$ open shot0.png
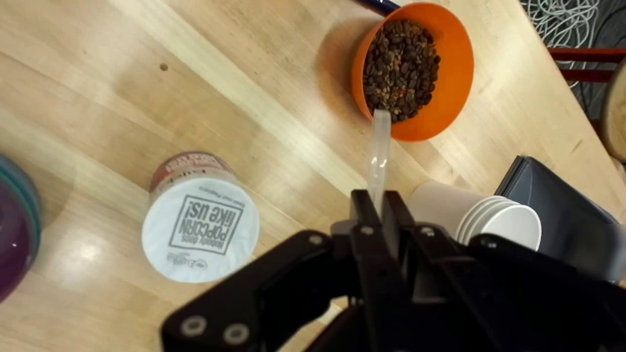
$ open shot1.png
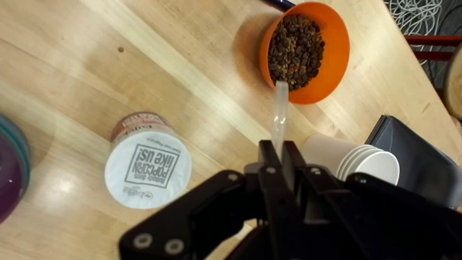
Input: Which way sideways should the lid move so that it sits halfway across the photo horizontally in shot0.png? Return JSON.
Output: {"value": "right"}
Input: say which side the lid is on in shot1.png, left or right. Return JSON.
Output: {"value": "left"}
